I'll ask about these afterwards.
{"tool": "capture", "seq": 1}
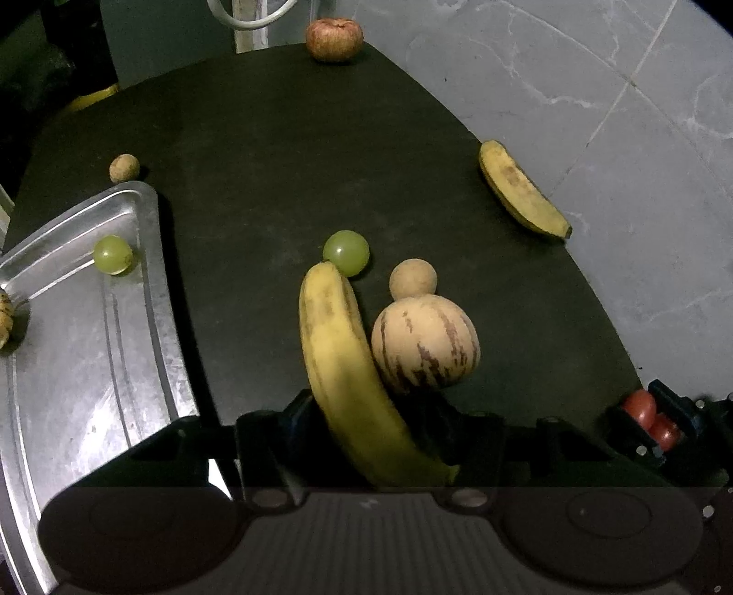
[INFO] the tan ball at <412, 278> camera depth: 18.0cm.
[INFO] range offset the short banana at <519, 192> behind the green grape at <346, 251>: 4.2cm.
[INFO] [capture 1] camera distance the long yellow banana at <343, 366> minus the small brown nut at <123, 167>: -4.7cm.
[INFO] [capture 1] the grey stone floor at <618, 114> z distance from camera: 15.2cm.
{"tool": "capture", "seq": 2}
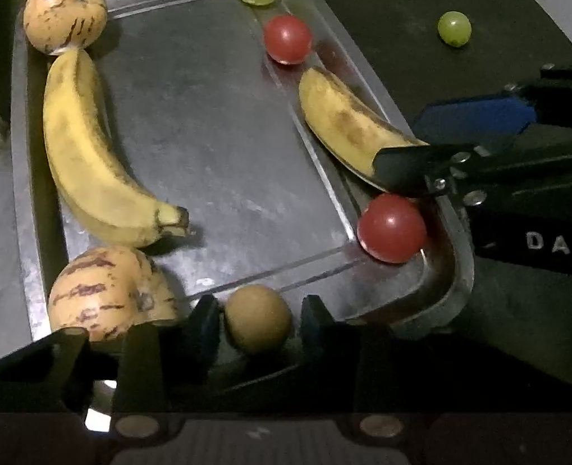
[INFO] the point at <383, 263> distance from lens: 20.1cm.
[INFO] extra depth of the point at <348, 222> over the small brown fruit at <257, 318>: 5.4cm.
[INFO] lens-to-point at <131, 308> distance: 13.0cm.
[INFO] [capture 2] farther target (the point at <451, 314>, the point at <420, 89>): The point at <420, 89>.
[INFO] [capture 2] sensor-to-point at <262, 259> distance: 19.4cm.
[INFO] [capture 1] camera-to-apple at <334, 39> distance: 28.0cm.
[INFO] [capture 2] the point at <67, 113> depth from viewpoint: 17.1cm.
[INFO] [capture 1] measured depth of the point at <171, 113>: 25.6cm.
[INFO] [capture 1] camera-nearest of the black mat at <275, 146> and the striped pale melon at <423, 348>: The striped pale melon.
